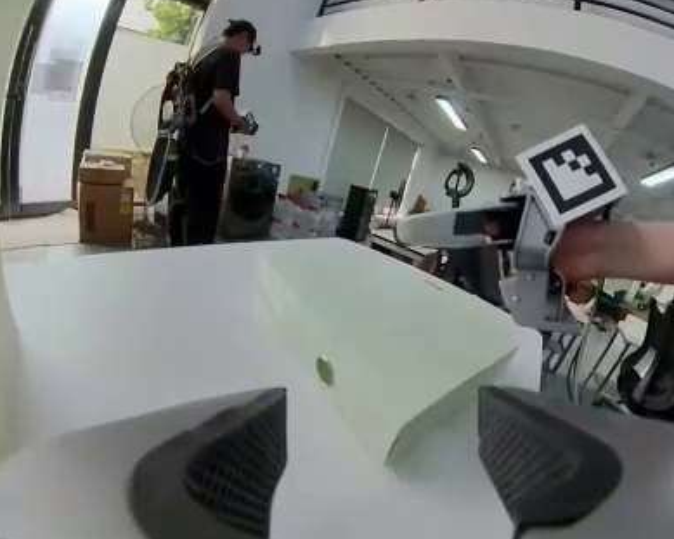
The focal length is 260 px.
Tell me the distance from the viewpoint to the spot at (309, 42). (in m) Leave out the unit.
2.652
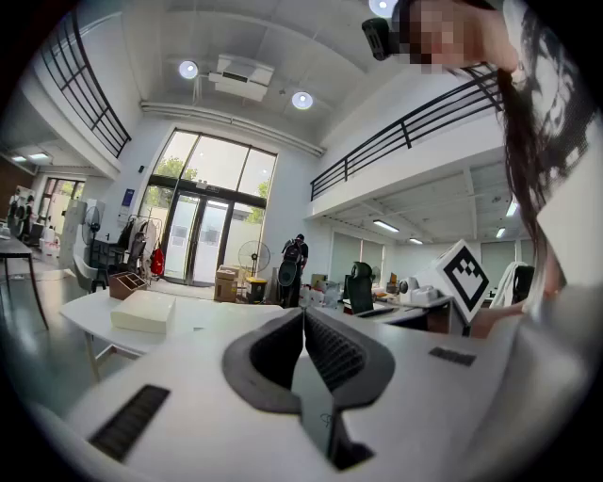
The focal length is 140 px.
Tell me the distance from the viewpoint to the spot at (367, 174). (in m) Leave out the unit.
2.287
